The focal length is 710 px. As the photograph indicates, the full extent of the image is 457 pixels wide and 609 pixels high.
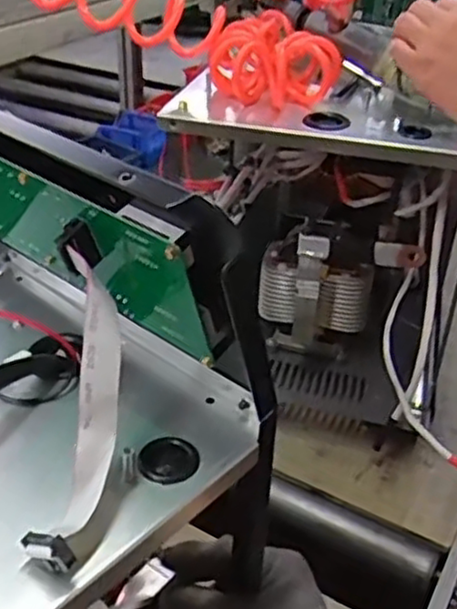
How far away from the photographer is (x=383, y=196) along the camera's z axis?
0.740 meters

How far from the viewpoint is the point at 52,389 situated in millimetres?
385

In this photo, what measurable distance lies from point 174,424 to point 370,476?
416 millimetres

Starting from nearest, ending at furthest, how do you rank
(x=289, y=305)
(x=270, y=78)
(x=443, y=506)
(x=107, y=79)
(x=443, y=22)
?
(x=443, y=22)
(x=270, y=78)
(x=443, y=506)
(x=289, y=305)
(x=107, y=79)

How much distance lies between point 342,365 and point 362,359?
26 millimetres

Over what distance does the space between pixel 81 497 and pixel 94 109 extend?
1581 mm

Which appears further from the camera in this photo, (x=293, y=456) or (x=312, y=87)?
(x=293, y=456)

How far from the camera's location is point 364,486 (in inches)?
29.34

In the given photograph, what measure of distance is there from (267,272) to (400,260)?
166 millimetres

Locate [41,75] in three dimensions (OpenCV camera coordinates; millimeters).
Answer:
(-494, -606, 1852)

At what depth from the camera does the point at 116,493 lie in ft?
1.078

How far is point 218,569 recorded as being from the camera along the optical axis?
453mm

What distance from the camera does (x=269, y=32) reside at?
69.4 centimetres

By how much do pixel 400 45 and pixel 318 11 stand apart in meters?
0.129

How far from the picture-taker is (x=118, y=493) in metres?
0.328

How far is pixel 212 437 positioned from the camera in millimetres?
387

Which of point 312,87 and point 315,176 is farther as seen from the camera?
point 315,176

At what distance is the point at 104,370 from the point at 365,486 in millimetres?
503

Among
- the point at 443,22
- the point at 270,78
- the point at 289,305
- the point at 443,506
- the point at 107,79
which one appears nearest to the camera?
the point at 443,22

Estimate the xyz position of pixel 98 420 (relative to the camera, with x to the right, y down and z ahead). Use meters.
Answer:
(-0.057, 0.051, 0.312)

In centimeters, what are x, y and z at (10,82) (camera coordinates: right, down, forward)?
(-57.2, -58.3, 183.9)

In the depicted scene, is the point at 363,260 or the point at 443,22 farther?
the point at 363,260

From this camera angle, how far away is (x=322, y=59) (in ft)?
2.123
